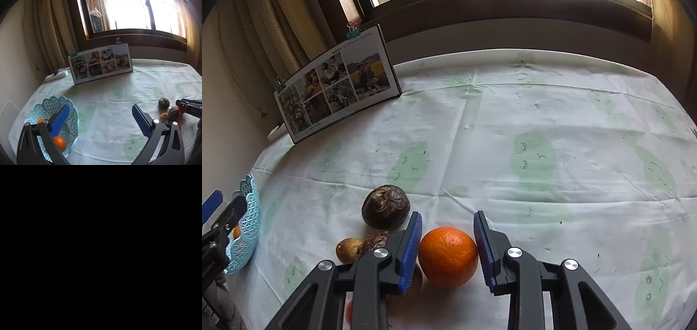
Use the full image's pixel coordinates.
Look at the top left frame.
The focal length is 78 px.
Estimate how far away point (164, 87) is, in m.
0.23
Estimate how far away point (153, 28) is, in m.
0.52
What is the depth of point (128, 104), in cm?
22.0
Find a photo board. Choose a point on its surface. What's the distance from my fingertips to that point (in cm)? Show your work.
Where the fingertips would meet: at (100, 103), depth ≈ 13.1 cm
Photo board: at (99, 63), depth ≈ 34.4 cm
Forward = object depth - fingertip depth = 34.4 - 13.1 = 21.3 cm
Right of the fingertips ≈ -0.1 cm
Down from the fingertips ≈ -12.4 cm
Distance = sqrt(forward^2 + right^2 + down^2) = sqrt(21.3^2 + (-0.1)^2 + (-12.4)^2) = 24.6 cm
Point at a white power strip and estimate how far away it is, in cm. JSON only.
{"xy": [56, 76], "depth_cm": 45.8}
